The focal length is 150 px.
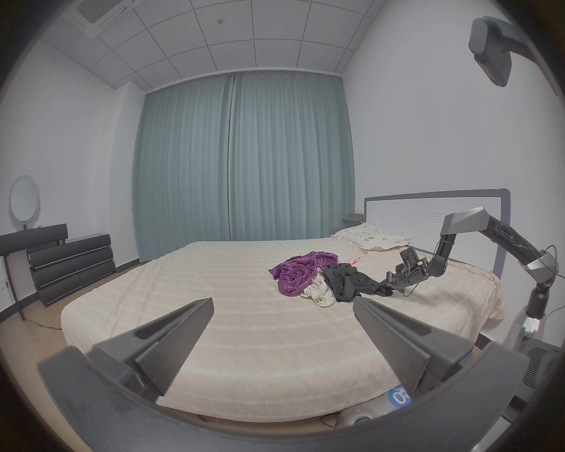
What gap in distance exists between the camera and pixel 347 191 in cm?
199.8

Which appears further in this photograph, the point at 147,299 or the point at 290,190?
the point at 290,190

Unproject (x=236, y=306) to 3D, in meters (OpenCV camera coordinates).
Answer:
(-0.161, 0.290, 0.498)

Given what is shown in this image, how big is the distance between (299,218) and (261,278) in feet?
4.365

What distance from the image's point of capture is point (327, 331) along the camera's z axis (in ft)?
1.219

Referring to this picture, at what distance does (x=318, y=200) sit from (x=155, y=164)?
2408 millimetres

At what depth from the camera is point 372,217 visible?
1527mm

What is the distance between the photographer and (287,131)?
6.017 ft

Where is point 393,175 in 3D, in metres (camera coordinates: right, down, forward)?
(1.054, -0.478, 1.205)

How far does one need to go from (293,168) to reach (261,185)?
0.469 meters

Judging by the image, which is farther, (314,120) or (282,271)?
(314,120)

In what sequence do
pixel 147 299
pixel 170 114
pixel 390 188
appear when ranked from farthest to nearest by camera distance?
pixel 170 114 → pixel 390 188 → pixel 147 299

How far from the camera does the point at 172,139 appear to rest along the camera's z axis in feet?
5.656

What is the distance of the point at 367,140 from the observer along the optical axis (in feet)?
5.047

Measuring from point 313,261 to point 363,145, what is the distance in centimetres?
174.3

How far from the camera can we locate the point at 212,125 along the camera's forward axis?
5.740ft

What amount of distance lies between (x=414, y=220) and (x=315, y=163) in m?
1.360

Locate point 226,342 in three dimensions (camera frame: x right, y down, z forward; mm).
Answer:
(-145, 309, 328)

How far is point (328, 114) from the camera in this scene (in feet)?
6.034

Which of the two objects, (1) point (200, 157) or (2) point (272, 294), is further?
(1) point (200, 157)

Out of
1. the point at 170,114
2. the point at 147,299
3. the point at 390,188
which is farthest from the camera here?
the point at 170,114

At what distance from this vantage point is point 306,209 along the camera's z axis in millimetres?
1968

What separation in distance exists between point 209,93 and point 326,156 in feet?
6.501
